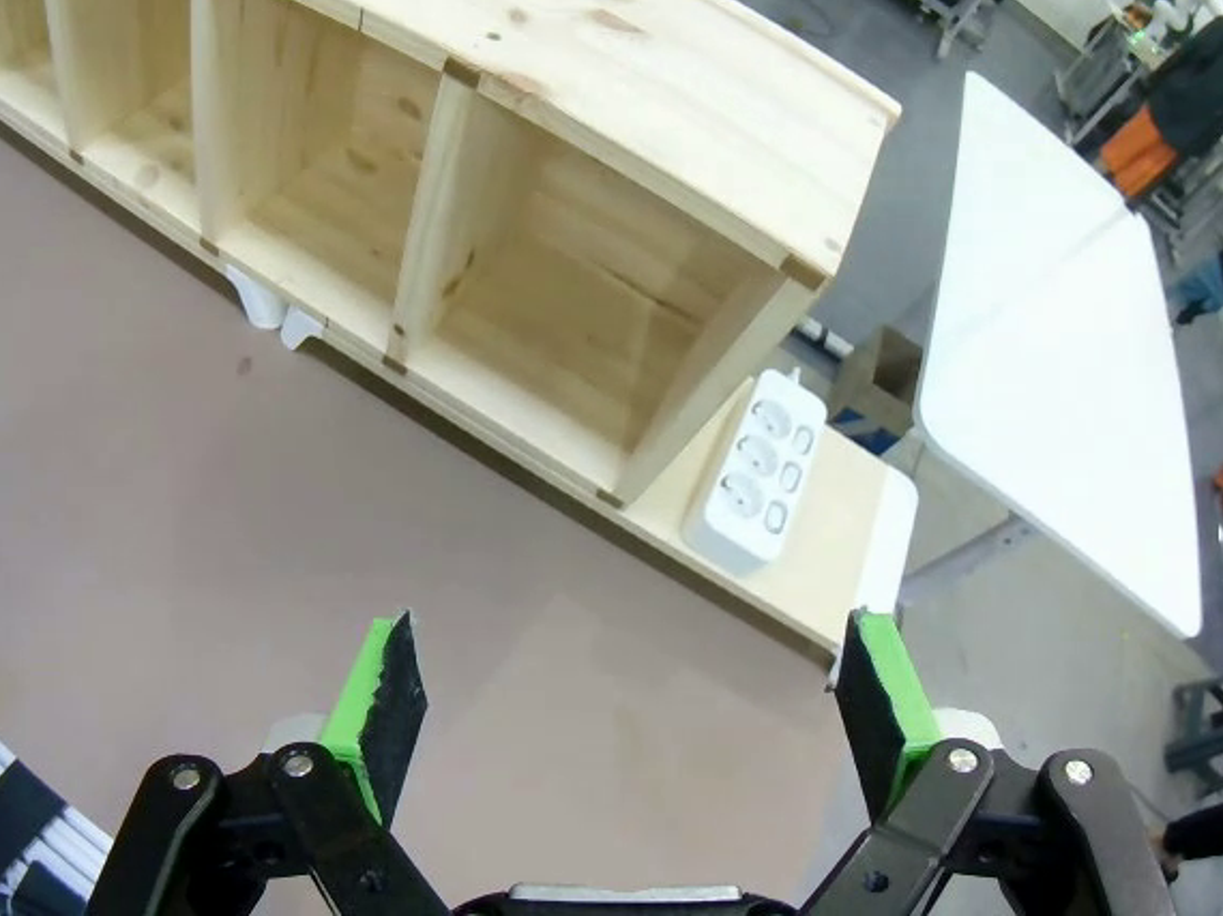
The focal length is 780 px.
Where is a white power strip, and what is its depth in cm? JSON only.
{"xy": [745, 507], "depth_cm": 57.9}
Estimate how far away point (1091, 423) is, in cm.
102.1
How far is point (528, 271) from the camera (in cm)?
64.7
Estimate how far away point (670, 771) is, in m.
0.552
